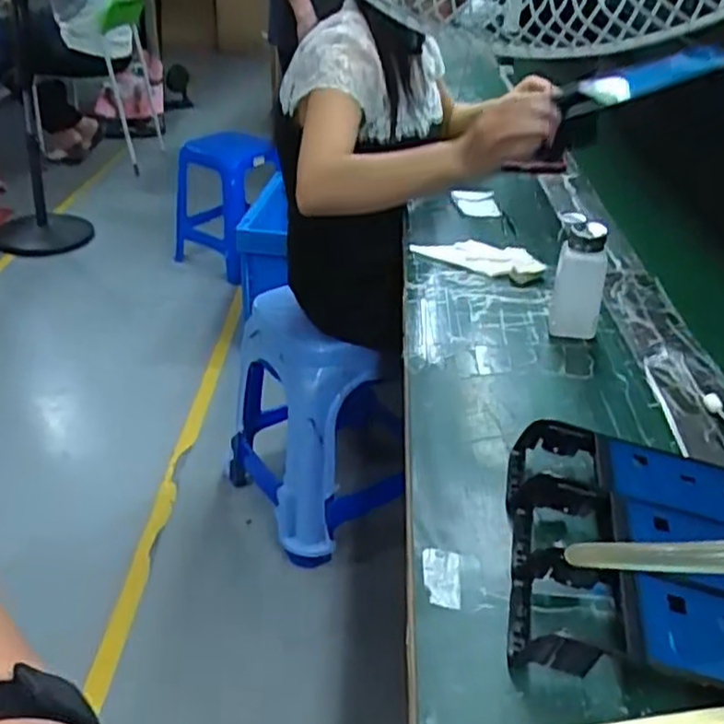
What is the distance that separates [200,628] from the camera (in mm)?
1721

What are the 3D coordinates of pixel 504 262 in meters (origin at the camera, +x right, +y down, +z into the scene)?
(0.209, -0.145, 1.062)

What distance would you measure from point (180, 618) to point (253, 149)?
1.451 m

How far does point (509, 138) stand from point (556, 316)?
23.5 centimetres

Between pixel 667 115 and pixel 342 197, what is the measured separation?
382 mm

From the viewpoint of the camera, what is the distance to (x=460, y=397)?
0.770 m

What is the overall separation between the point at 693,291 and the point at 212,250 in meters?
1.841

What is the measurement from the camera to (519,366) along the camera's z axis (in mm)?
841

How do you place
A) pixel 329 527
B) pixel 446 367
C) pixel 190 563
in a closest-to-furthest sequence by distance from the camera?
pixel 446 367 < pixel 329 527 < pixel 190 563

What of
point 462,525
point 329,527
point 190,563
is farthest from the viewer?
point 190,563

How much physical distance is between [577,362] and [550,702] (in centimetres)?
44.9

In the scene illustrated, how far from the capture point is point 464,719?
469mm

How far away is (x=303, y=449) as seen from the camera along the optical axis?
4.725ft

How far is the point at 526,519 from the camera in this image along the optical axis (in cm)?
60.2

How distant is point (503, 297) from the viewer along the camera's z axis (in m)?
0.996

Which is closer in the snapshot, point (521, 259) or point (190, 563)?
point (521, 259)

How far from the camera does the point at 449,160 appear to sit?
0.854 m

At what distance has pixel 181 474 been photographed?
1.782m

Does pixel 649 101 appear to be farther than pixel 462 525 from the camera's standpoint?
Yes

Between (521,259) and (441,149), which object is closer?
(441,149)

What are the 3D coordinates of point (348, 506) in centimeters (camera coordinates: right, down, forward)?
(-2.8, 29.8, 149.5)

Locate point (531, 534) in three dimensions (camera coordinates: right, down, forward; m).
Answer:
(0.138, 0.141, 0.591)

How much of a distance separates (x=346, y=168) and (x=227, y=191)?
1502mm
